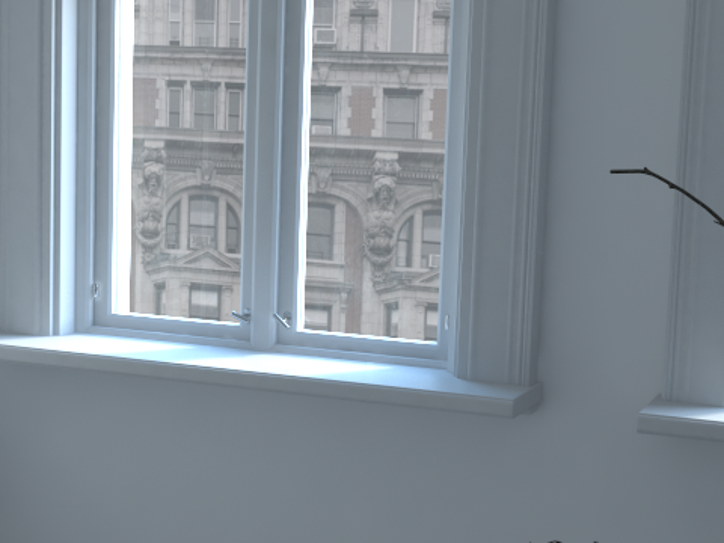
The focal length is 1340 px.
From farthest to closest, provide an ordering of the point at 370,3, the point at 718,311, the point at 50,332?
the point at 50,332 > the point at 370,3 > the point at 718,311

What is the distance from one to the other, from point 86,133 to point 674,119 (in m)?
1.49

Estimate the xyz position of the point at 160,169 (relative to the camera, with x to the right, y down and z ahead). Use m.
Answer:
(-0.50, -0.26, 3.43)

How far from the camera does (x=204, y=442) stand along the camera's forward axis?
132 inches

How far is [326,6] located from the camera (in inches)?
127

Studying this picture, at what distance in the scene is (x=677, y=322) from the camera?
9.18ft

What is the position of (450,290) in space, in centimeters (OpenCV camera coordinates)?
(21, 4, 313)

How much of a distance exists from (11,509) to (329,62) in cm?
145

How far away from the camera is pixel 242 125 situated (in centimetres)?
333

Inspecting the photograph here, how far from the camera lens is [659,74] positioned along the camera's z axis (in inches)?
112

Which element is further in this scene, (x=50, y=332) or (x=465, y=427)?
(x=50, y=332)

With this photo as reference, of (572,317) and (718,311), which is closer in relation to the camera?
(718,311)

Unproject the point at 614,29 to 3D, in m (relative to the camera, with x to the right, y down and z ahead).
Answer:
(0.55, -0.53, 2.87)

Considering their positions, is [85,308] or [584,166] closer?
[584,166]

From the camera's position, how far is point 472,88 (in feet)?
9.65

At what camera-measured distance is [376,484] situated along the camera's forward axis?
3.18 metres

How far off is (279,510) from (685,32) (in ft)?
4.90

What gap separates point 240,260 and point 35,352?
53 centimetres

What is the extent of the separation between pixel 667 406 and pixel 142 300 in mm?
1414

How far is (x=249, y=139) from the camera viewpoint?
3.30 meters

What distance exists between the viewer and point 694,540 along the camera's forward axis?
289 cm

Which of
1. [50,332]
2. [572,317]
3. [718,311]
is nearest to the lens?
[718,311]

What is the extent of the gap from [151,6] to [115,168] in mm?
414
